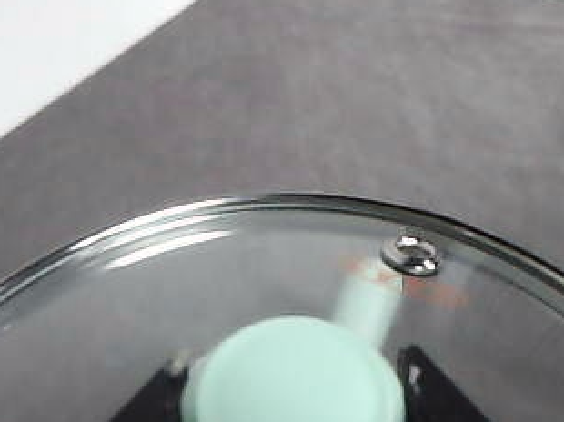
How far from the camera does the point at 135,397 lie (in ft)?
0.35

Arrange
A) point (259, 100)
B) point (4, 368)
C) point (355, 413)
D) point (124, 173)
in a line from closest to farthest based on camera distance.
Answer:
point (355, 413) < point (4, 368) < point (124, 173) < point (259, 100)

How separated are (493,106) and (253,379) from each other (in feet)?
2.08

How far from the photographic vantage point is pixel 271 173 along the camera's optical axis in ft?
2.12

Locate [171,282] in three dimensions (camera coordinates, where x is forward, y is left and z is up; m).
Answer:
(0.185, 0.024, -0.016)

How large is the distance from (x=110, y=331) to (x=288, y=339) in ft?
0.24

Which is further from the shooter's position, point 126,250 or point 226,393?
point 126,250

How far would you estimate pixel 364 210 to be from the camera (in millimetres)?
192

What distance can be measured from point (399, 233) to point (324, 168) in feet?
1.52

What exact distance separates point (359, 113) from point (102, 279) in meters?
0.53

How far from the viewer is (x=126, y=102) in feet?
2.32

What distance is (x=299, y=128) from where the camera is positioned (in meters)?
0.68

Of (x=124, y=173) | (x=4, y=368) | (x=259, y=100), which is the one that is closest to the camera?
(x=4, y=368)

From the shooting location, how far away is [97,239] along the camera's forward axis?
18.4cm

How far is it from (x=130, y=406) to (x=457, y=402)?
40 millimetres

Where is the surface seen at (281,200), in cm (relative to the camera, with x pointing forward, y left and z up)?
(19.5, 0.0, 0.2)

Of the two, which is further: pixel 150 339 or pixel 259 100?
pixel 259 100

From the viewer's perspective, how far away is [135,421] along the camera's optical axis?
0.324 ft

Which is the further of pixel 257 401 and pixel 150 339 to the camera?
pixel 150 339

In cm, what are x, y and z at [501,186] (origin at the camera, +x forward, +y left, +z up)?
(63.5, -16.9, 1.9)

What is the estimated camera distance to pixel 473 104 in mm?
705

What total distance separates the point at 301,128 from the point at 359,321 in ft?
1.70

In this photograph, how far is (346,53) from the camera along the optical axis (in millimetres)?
756
